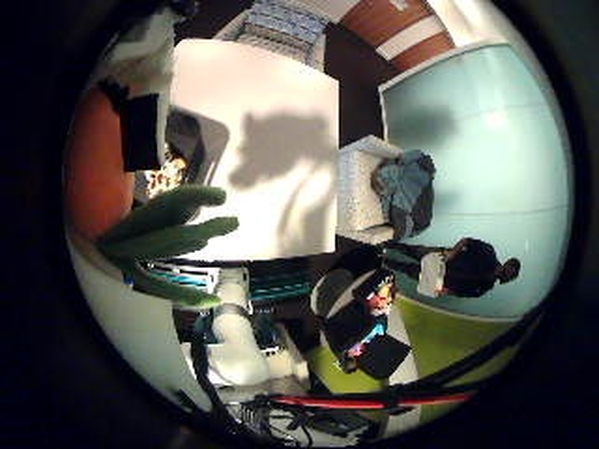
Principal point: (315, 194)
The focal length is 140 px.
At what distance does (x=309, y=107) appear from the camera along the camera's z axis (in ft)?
1.672

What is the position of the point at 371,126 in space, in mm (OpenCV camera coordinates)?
(855, -1016, 2013)

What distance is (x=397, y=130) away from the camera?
78.94 inches

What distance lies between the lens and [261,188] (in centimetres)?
40.4

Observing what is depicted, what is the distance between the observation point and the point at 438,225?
1.396 m

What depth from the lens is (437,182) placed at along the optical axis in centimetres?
146.3

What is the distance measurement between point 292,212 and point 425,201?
1.231m

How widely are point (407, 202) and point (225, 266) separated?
1.352m

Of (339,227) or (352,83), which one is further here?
(352,83)

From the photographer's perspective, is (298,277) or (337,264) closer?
(298,277)

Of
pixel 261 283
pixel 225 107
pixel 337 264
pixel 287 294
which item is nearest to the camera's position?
pixel 225 107

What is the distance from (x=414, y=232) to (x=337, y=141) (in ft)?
3.864

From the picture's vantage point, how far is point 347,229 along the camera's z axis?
1123mm

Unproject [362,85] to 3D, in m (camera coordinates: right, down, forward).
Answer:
(0.791, -1.866, 2.040)

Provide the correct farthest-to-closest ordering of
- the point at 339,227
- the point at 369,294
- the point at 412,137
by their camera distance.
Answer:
the point at 412,137
the point at 339,227
the point at 369,294

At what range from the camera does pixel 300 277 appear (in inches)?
19.10

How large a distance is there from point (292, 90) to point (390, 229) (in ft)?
3.715

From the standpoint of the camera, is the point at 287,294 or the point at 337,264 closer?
the point at 287,294

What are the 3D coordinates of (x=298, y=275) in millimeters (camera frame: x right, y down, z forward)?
(-72, 327, 482)

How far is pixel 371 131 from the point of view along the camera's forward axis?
1.996 m

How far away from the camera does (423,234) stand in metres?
1.559

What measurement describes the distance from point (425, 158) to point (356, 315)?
57.09 inches

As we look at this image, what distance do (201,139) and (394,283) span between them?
5.080 feet
